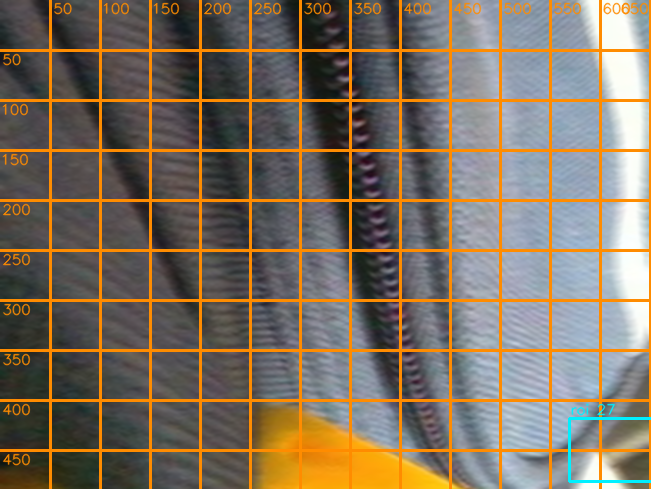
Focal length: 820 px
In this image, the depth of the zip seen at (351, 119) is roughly 0.100 m.
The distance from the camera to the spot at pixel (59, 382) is 0.061 m.
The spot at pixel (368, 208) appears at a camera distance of 0.107 m.
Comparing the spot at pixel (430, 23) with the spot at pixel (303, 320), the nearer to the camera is the spot at pixel (430, 23).
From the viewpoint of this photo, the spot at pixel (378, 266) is 0.112 m away.
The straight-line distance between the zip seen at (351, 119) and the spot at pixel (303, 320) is 0.030 m.
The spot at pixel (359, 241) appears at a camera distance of 0.110 m.
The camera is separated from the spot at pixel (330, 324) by 0.117 m.
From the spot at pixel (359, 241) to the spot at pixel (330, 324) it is 0.014 m.
